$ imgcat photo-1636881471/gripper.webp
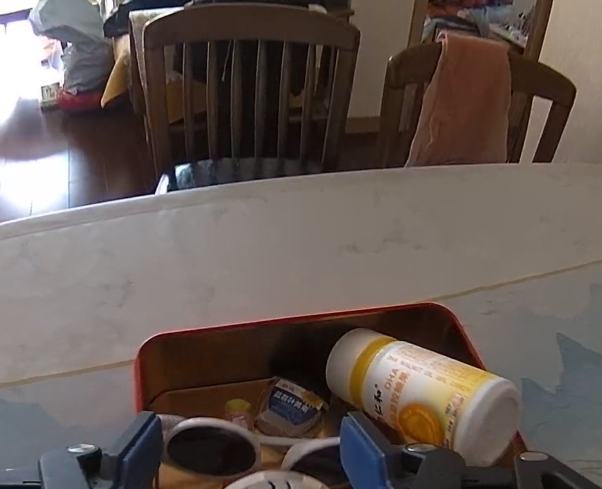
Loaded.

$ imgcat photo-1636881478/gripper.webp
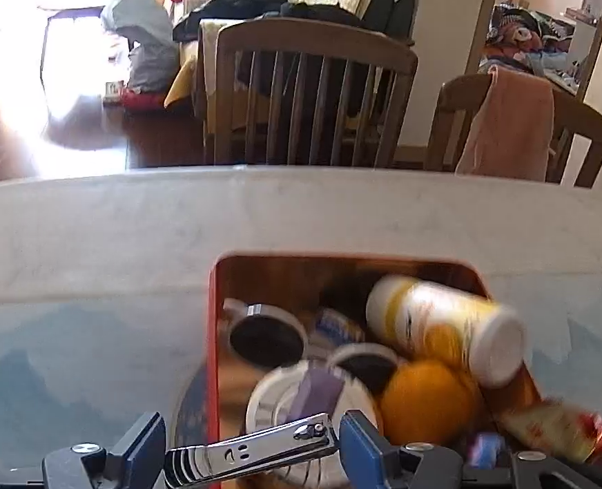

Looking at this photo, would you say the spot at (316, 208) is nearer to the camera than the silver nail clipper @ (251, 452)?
no
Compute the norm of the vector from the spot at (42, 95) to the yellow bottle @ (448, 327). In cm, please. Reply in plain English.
The vector from the spot at (42, 95) to the yellow bottle @ (448, 327) has a length of 298.6 cm.
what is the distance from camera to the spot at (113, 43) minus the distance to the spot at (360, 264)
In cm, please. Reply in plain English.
From the viewpoint, the spot at (113, 43) is farther than the spot at (360, 264) by approximately 215.1 cm.
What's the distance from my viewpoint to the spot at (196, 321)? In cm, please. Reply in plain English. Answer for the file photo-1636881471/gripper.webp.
The z-distance from the camera to the spot at (196, 321) is 34.5 cm.
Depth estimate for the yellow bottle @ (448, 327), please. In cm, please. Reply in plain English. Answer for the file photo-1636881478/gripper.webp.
The z-distance from the camera to the yellow bottle @ (448, 327) is 27.9 cm.
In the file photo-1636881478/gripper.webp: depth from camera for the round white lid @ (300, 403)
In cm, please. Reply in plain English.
The round white lid @ (300, 403) appears at a camera distance of 24.6 cm.
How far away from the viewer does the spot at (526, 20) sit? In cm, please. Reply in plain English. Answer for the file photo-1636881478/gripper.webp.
From where the picture was taken, the spot at (526, 20) is about 311.7 cm away.
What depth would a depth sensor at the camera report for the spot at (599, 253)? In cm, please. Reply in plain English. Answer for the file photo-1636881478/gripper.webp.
As far as I can tell, the spot at (599, 253) is 51.8 cm from the camera.
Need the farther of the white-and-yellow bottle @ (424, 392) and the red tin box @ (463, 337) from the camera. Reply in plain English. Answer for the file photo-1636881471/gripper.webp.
In terms of distance to the camera, between the white-and-yellow bottle @ (424, 392) and the red tin box @ (463, 337) the larger belongs to the red tin box.
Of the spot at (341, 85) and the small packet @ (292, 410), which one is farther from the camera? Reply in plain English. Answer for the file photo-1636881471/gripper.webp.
Of the small packet @ (292, 410) and the spot at (341, 85), the one sitting further away is the spot at (341, 85).
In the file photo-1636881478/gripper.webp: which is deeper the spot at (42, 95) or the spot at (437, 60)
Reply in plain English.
Of the spot at (42, 95) and the spot at (437, 60), the more remote from the camera is the spot at (42, 95).
